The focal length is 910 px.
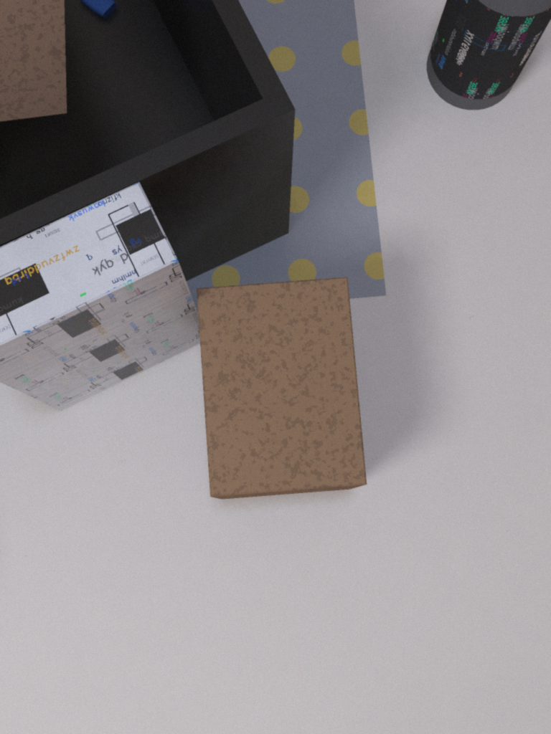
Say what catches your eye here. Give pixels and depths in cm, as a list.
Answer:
- box (280,388): 43.2 cm

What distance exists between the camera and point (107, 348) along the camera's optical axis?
442mm

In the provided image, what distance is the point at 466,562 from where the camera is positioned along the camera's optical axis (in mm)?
514

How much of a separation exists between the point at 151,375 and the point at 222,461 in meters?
0.121

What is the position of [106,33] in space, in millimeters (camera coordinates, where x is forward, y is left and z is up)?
(561, 104, 206)

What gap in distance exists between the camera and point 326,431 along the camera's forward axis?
42.9 centimetres

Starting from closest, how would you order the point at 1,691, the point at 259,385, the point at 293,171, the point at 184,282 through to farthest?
the point at 184,282 → the point at 259,385 → the point at 1,691 → the point at 293,171

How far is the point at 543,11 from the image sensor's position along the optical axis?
1.480 feet

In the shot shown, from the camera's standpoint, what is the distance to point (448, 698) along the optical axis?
0.503 m

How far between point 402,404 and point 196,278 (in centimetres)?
14.3

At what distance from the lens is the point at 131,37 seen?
0.561m

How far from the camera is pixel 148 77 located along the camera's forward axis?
1.825ft

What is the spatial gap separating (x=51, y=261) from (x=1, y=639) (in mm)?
249

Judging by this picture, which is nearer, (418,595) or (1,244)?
(1,244)

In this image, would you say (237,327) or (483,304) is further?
(483,304)

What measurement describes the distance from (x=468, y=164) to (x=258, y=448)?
239 mm

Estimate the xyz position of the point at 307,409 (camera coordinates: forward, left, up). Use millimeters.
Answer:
(431, -15, -20)

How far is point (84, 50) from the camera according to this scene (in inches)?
22.01
